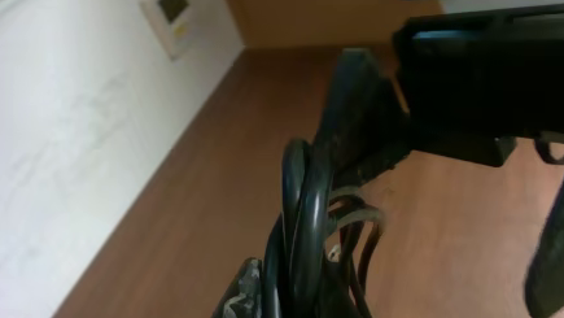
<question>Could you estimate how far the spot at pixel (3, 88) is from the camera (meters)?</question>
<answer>0.557</answer>
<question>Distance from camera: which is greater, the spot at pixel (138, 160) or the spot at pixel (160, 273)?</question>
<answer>spot at pixel (138, 160)</answer>
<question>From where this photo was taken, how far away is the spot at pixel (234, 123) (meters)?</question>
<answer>0.845</answer>
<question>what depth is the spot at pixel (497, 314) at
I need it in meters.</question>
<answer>0.466</answer>
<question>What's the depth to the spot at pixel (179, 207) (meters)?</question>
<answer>0.730</answer>
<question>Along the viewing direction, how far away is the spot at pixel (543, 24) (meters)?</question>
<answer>0.142</answer>
